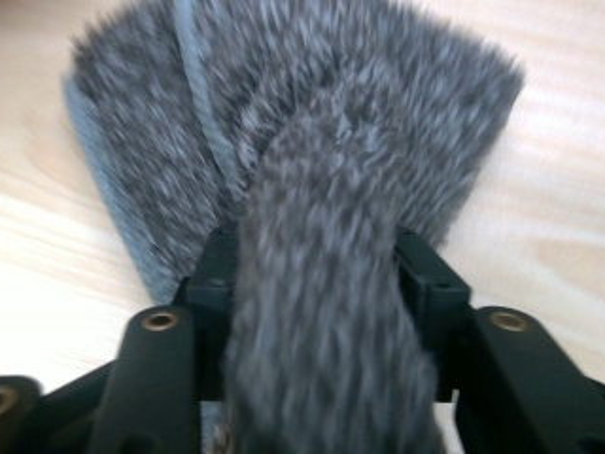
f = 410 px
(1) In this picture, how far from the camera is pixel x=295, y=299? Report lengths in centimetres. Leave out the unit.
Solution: 6.5
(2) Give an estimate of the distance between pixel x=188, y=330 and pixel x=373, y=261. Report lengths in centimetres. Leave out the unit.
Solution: 3.3
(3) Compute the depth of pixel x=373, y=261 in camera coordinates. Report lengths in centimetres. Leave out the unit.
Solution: 7.0
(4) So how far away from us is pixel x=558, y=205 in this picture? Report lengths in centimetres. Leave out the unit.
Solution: 13.7
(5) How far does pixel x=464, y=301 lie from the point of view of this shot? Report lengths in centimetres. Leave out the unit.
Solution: 7.4
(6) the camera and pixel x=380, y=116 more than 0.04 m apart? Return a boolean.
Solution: true
